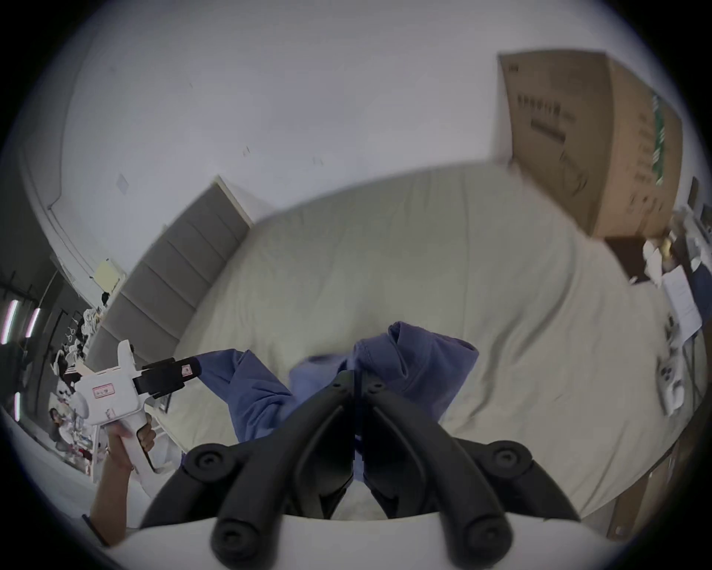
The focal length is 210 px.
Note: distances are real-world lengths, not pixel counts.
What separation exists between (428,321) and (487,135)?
891 mm

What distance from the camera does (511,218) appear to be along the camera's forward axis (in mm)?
487

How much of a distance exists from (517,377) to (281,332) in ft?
1.735

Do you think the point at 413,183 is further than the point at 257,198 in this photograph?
No

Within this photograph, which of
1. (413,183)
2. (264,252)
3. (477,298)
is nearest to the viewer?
(477,298)

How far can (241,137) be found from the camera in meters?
0.799

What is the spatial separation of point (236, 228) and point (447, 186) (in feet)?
3.636

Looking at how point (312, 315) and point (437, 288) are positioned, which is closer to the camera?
point (437, 288)

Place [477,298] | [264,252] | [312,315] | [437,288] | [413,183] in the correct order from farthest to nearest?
[264,252], [413,183], [312,315], [437,288], [477,298]

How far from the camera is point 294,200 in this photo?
108.2 centimetres

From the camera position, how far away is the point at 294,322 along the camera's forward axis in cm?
52.4

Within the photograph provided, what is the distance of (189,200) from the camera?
1106mm

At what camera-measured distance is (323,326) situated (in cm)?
48.4

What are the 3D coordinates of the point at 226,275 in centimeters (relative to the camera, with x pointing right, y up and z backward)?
(-62.0, 5.0, -89.2)

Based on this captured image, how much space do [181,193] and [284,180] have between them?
2.831 feet

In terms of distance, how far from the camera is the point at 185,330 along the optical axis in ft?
2.396

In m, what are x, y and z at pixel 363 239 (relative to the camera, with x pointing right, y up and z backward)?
(0.026, 0.142, -0.648)

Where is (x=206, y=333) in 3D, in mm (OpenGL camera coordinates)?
(-553, -179, -644)

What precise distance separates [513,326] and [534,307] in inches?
2.71

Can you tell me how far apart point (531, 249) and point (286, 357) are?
0.654 m

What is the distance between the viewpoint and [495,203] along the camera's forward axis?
54.7 centimetres

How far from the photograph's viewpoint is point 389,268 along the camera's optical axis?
0.530 metres

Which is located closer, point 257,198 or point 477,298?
point 477,298
